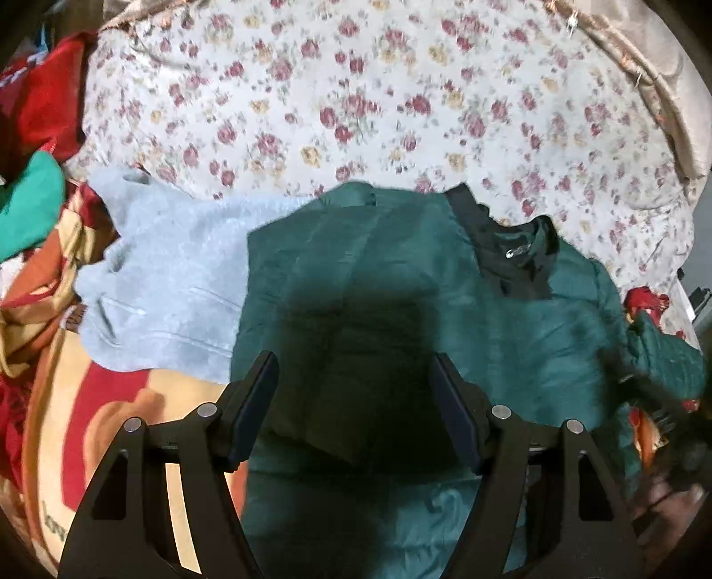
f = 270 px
1. need distance pixel (479, 389) to the black collar at (512, 249)
[millimetres]
235
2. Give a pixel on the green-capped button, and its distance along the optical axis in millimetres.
Green-capped button not visible.
3. How far does the camera sit from pixel (397, 300)? [millimetres]
195
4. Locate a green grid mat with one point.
Can't see any green grid mat.
5. Distance of pixel (200, 339) from the lens? [millimetres]
186
6. What depth would a depth sensor at the camera report for the floral quilt at (378, 98)? [millimetres]
265
